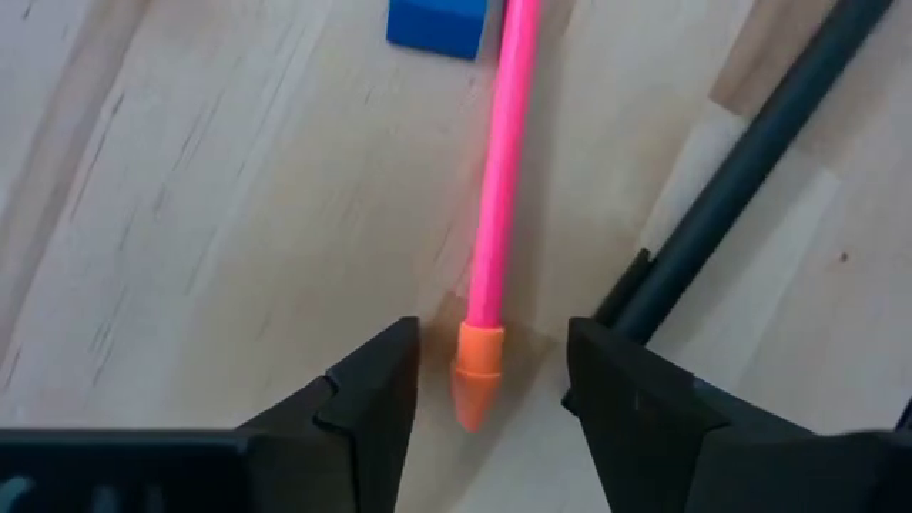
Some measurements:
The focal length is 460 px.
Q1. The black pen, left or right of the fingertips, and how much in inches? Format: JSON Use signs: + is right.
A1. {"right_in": 2.3}

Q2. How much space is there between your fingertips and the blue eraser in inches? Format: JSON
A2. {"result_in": 2.9}

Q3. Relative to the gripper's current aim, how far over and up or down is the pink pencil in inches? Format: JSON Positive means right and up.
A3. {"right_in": -0.1, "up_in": 1.3}

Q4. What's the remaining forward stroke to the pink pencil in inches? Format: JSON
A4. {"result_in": 0.3}

